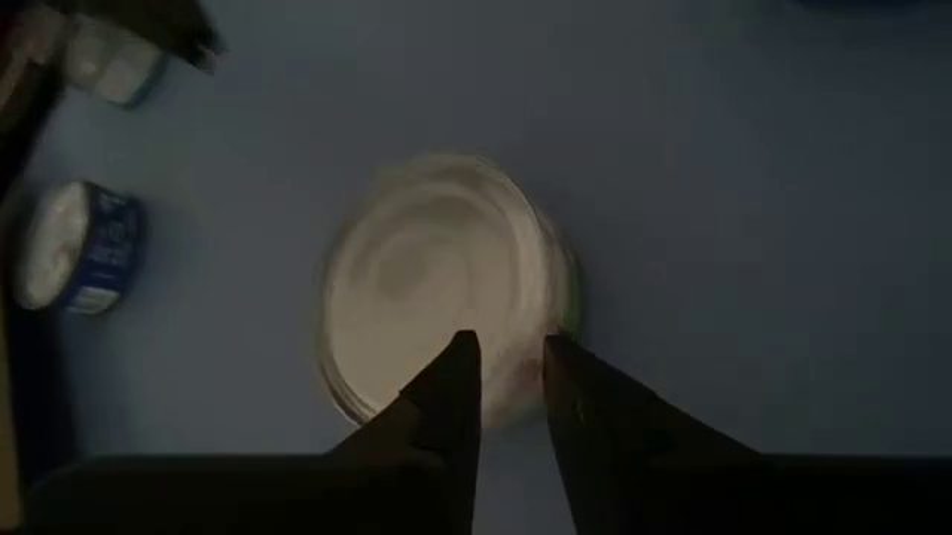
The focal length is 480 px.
The lateral move that lines the hand up with the blue-labelled tin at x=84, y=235 is 24 cm to the left.
The approach depth from the fingertips to the blue-labelled tin is about 17 cm.
